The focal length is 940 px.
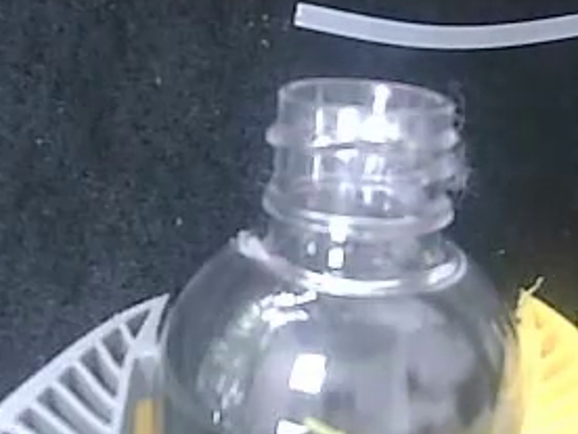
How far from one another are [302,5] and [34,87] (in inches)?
1.77

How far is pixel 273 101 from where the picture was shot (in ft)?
0.50

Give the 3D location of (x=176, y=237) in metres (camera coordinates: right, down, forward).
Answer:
(-0.018, 0.003, 0.153)

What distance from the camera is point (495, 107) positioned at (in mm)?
150

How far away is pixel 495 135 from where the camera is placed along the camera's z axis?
5.90 inches

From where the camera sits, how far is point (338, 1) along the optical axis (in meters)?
0.15

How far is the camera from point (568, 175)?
14.9cm

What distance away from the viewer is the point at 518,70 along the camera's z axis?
150 mm

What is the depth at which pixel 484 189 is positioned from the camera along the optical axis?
0.15 m

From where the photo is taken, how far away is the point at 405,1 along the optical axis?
0.15 meters

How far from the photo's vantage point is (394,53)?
0.15 metres

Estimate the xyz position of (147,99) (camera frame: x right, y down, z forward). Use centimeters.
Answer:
(-2.3, -1.9, 15.3)

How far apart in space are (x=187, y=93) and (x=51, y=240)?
0.105 feet

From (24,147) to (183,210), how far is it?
27mm

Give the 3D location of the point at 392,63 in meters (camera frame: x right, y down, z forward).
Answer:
(0.017, -0.025, 0.151)
